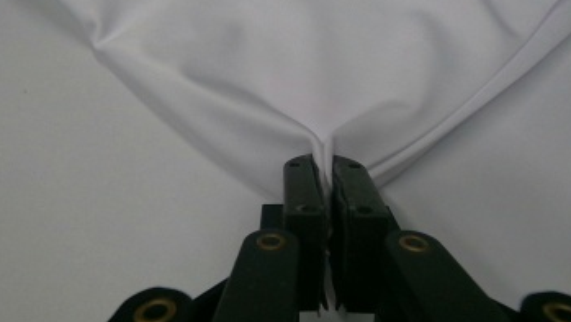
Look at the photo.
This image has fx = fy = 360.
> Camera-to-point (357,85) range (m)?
0.110 metres
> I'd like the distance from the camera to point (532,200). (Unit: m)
0.094 metres
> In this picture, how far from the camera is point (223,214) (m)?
0.095 metres
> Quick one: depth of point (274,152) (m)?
0.100 metres
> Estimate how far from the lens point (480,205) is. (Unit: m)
0.093 metres
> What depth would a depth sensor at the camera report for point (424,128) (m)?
0.102 metres
